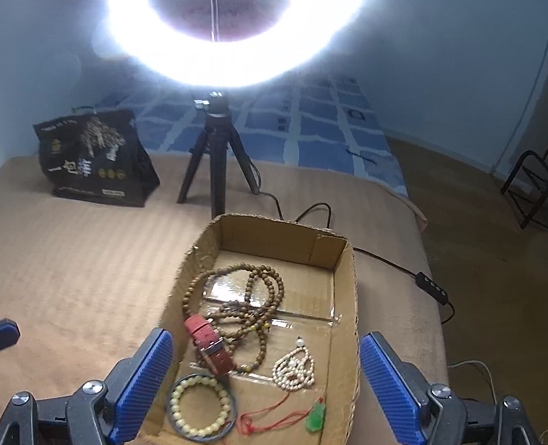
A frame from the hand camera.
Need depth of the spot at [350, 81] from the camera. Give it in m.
Roughly 1.221 metres.
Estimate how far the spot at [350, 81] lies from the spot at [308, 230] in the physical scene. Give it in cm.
Best guess: 118.7 centimetres.
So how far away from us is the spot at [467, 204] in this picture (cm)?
Estimated at 120.2 centimetres.
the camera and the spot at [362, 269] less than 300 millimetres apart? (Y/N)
N.
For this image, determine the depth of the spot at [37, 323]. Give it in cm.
About 25.2 centimetres.
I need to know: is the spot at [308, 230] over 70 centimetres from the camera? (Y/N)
N.
